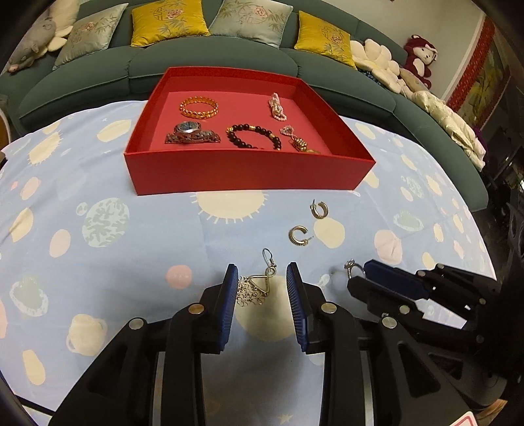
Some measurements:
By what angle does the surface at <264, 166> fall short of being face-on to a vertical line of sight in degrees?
87°.
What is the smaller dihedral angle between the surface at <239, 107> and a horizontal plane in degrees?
1°.
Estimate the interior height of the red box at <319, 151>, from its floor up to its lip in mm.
47 mm.
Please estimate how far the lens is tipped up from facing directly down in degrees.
37°.
